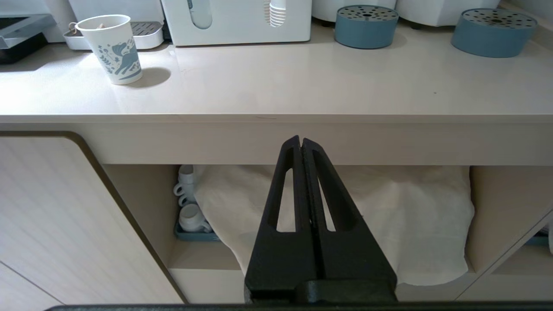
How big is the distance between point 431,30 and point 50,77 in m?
0.745

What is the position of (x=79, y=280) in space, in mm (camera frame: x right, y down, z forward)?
(-536, 332, 760)

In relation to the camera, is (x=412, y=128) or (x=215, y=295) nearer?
(x=412, y=128)

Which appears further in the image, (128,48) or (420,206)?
(420,206)

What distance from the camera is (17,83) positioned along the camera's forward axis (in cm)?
46.7

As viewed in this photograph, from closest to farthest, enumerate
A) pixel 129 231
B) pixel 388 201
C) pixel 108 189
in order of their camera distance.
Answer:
pixel 108 189, pixel 129 231, pixel 388 201

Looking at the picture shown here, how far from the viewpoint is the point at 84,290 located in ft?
2.645

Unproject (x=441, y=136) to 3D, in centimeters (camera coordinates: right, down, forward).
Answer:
(23.6, -3.1, 40.3)

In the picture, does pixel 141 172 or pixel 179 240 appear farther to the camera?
pixel 179 240

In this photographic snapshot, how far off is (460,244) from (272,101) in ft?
2.075

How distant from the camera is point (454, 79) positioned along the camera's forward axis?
1.467ft

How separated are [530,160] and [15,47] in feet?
2.945

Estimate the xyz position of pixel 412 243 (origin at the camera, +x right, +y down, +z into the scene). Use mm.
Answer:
(334, 211, 693)

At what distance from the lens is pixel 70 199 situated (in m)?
0.516

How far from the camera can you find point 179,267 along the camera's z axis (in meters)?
0.737

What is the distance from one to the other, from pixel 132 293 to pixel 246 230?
40.5cm

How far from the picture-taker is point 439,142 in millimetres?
411

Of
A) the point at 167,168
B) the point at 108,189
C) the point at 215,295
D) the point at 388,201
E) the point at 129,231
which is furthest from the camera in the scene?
the point at 215,295

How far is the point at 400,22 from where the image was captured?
2.121 ft

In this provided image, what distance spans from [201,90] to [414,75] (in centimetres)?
34.1

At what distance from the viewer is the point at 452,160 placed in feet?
1.430

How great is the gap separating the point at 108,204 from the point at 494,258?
848mm

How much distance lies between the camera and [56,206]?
53.2 centimetres
